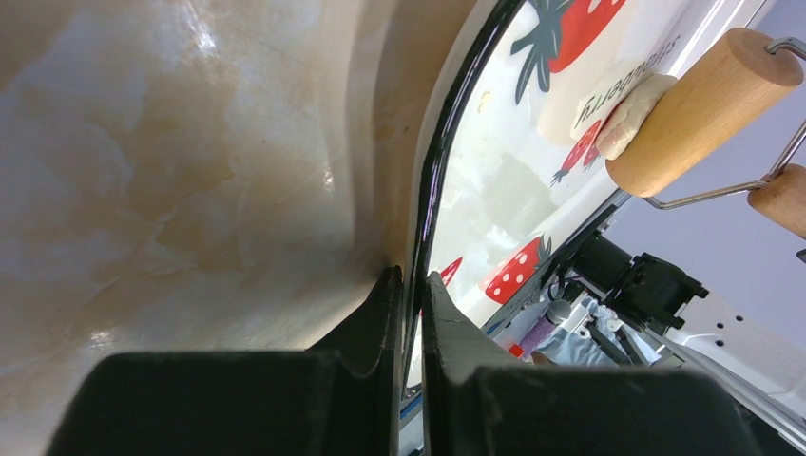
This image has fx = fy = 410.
Q: Tell me if the wooden roller at x=739, y=78 would slide into a 3 cm opening without touching the sides.
A: Yes B: No
A: B
Q: Report the depth value at the wooden roller at x=739, y=78.
A: 7.0 cm B: 18.7 cm C: 11.4 cm
A: B
